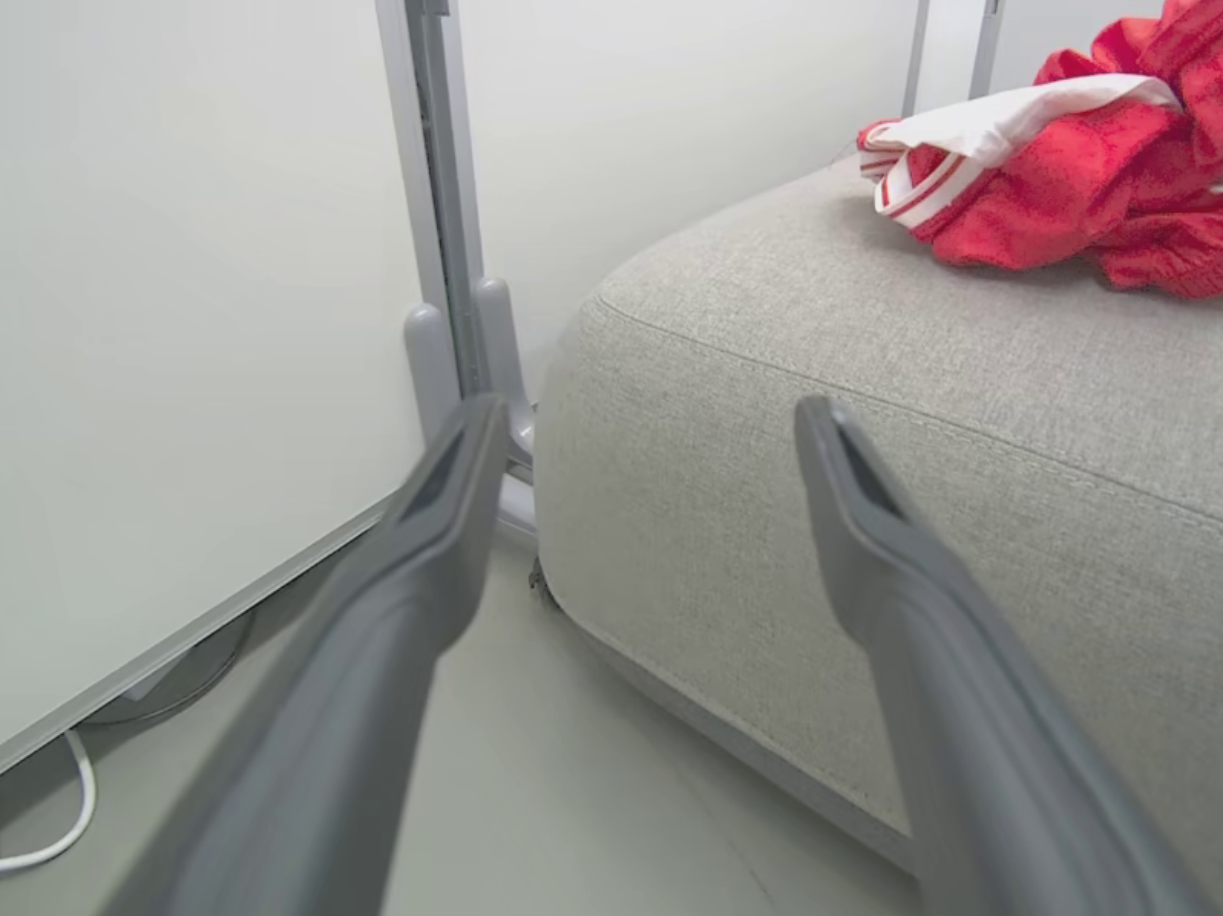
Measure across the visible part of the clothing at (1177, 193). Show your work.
Physical size ≈ 13.3 cm
Edge pixels: (1105, 29), (1220, 291)
Size in the image = √((1220 - 1105)² + (291 - 29)²) = 286 px
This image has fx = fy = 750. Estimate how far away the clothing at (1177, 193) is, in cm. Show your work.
Depth = focal length · physical size / size in the image = 750 · 13.3 / 286 = 34.9 cm
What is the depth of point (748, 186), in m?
1.041
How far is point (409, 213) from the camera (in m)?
0.617
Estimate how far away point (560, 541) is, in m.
0.485
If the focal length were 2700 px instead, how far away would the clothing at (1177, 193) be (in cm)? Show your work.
Depth = focal length · physical size / size in the image = 2700 · 13.3 / 286 = 125.6 cm
